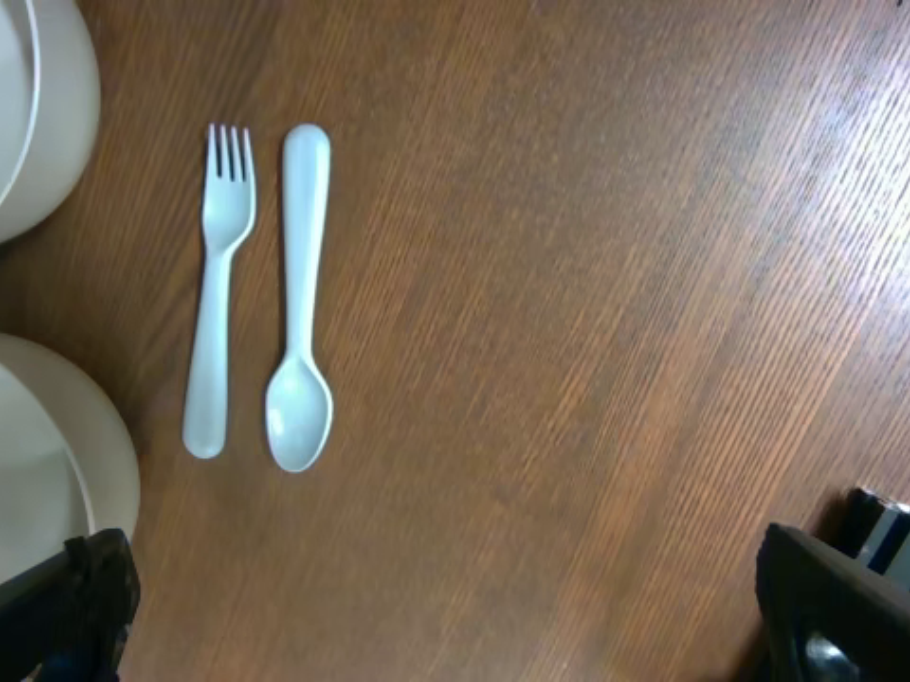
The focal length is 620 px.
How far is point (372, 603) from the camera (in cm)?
31.6
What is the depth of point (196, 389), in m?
0.30
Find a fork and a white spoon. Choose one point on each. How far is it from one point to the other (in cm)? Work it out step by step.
Fork: at (228, 216), depth ≈ 28.8 cm
White spoon: at (298, 394), depth ≈ 29.5 cm
Difference in the image plane ≈ 9.0 cm
Depth difference = 29.5 - 28.8 = 0.7 cm
Total distance = √(difference in the image plane² + depth difference²) = √(9.0² + 0.7²) = 9.0 cm
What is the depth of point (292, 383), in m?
0.29
